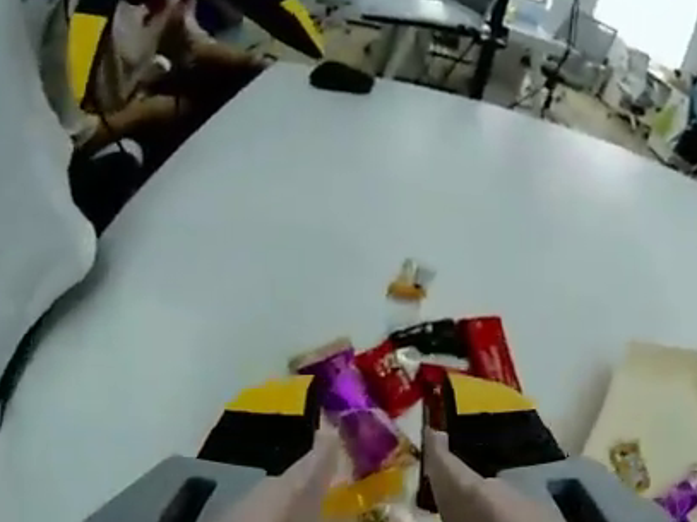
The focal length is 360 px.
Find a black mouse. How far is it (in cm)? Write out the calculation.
Location: (331, 76)
Opposite edges: (310, 72), (373, 80)
Size in pixels = √((373 - 310)² + (80 - 72)²) = 64 px
Real size ≈ 9.7 cm
Depth = focal length · real size / size in pixels = 360 · 9.7 / 64 = 54.6 cm
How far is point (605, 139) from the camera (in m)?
2.85
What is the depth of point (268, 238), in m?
0.28
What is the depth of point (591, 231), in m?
0.37
